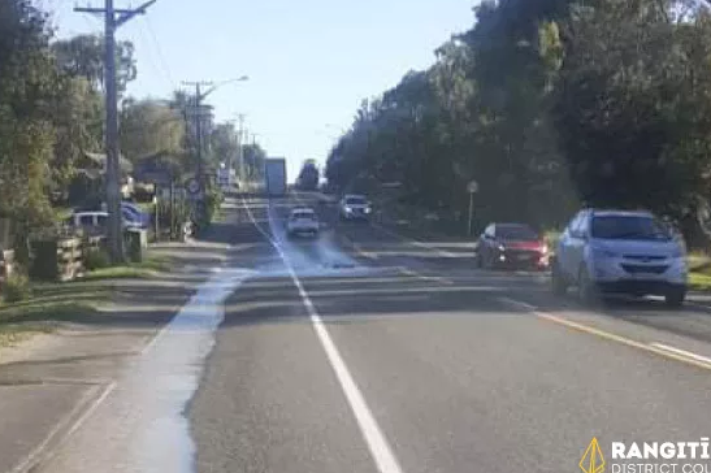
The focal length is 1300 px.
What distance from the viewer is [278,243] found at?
63.5m

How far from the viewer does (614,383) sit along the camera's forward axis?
41.8 feet

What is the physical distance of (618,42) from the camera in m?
45.8

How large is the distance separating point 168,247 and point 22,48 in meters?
27.3

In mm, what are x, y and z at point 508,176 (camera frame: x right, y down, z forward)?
(8413, -3315, 71392)

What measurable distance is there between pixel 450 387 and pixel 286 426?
8.05 ft

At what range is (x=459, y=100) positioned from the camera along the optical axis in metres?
78.4

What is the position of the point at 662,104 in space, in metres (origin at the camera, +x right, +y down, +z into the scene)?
(9.87, -4.24, 41.85)

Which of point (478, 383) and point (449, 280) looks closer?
point (478, 383)

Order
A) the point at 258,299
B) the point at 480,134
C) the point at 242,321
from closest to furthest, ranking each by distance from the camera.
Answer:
the point at 242,321, the point at 258,299, the point at 480,134

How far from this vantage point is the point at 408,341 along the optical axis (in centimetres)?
1719

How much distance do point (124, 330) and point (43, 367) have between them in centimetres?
481

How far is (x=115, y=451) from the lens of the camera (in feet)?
32.5

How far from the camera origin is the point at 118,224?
3920 centimetres

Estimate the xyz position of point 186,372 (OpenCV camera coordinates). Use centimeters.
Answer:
(-190, 152, 1464)

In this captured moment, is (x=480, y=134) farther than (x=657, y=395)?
Yes

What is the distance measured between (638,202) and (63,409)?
34.8 metres

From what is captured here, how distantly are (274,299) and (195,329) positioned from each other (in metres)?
6.18

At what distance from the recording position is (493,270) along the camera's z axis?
1602 inches

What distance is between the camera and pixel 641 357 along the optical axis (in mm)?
14895

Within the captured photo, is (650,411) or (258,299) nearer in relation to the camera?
(650,411)

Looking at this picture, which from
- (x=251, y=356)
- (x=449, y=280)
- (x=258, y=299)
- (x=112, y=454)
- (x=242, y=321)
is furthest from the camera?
(x=449, y=280)

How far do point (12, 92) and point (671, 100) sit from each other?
68.6 feet
